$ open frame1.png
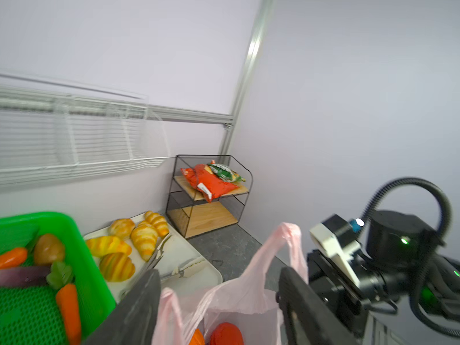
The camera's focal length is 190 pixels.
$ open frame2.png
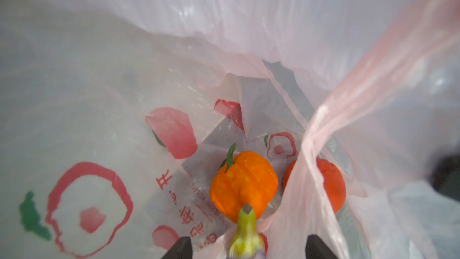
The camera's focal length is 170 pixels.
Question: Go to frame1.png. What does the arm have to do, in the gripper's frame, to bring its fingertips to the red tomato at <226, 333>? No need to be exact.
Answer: It's 2 centimeters to the right, 41 centimeters down and 17 centimeters forward.

